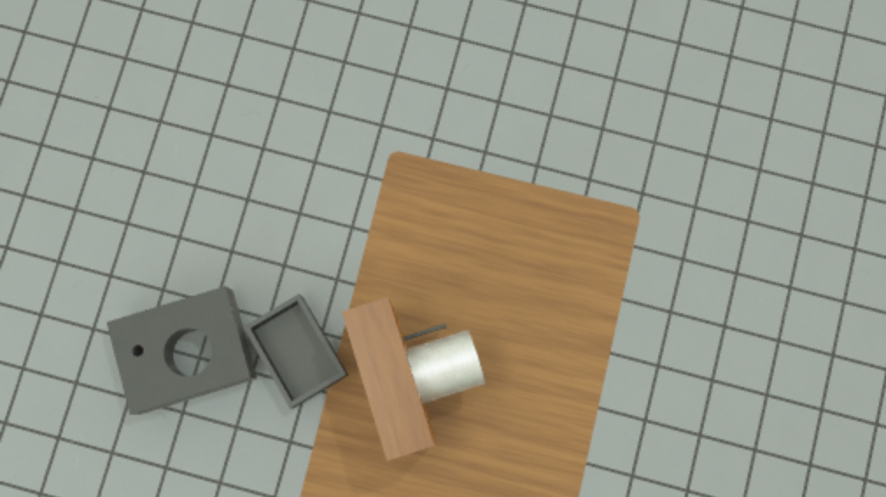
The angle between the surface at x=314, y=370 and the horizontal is 0 degrees.
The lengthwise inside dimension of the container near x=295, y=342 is 3.2in.
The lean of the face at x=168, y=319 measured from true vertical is 90 degrees.
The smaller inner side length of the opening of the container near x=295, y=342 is 2.1in.
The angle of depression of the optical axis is 82 degrees.
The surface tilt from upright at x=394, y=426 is 90 degrees.
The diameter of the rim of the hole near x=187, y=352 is 1.8in.
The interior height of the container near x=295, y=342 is 1.1in.
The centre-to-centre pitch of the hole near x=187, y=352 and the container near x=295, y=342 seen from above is 4.0in.
